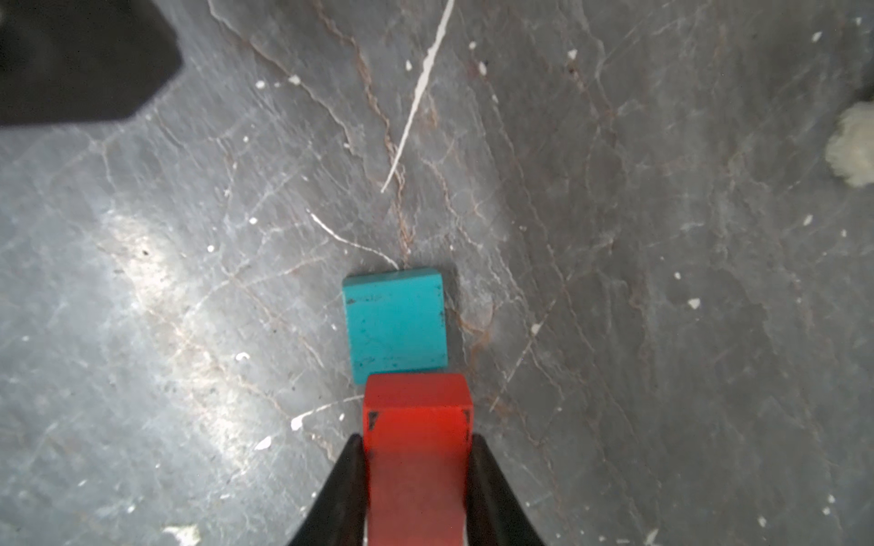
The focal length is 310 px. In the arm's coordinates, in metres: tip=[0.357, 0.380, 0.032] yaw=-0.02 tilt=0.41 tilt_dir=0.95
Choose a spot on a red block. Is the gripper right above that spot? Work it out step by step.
Red block: pixel (417, 421)
Going straight down, the gripper lands at: (423, 448)
Error right in the picture ≈ -0.004 m
Error up in the picture ≈ 0.016 m
Picture right, in the arm's axes = (cos(yaw), sin(yaw)) = (cos(-0.02), sin(-0.02)) = (1.000, -0.020)
Picture up, in the arm's axes = (-sin(yaw), cos(yaw)) = (0.020, 1.000)
Move = error right × picture right + error up × picture up = -0.004 × (1.000, -0.020) + 0.016 × (0.020, 1.000) = (-0.004, 0.016) m
New position = tip + move = (0.357, 0.380) + (-0.004, 0.016) = (0.353, 0.396) m
Distance to move = √((-0.004)² + 0.016²) = 0.016 m
Lined up (within 0.02 m)? 0.016 < 0.02, so yes
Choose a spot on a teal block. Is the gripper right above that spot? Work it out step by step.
Teal block: pixel (395, 325)
Going straight down, the gripper lands at: (423, 448)
Error right in the picture ≈ -0.008 m
Error up in the picture ≈ 0.036 m
Picture right, in the arm's axes = (cos(yaw), sin(yaw)) = (cos(-0.02), sin(-0.02)) = (1.000, -0.020)
Picture up, in the arm's axes = (-sin(yaw), cos(yaw)) = (0.020, 1.000)
Move = error right × picture right + error up × picture up = -0.008 × (1.000, -0.020) + 0.036 × (0.020, 1.000) = (-0.007, 0.036) m
New position = tip + move = (0.357, 0.380) + (-0.007, 0.036) = (0.350, 0.416) m
Distance to move = √((-0.007)² + 0.036²) = 0.037 m
Lined up (within 0.02 m)? 0.037 ≥ 0.02, so no
